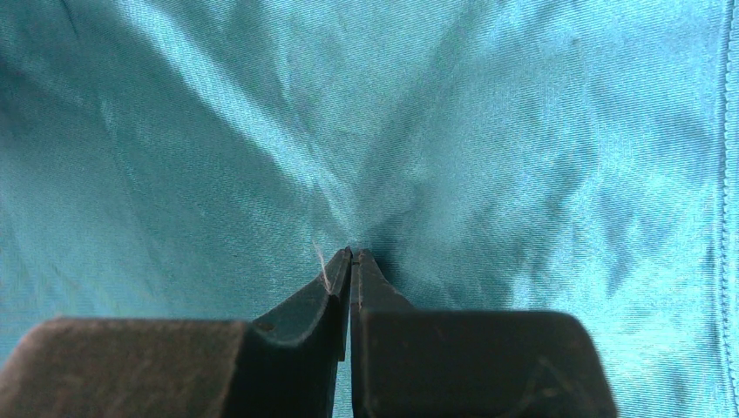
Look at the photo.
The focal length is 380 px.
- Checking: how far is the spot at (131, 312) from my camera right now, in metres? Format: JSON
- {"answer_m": 0.200}
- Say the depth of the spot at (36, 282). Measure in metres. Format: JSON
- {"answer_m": 0.216}
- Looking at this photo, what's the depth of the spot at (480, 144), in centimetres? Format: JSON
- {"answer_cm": 12.9}
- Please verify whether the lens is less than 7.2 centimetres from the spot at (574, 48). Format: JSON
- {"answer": false}
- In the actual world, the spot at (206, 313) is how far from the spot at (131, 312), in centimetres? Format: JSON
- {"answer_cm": 4.9}
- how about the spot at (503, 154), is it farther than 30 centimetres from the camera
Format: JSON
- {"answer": false}
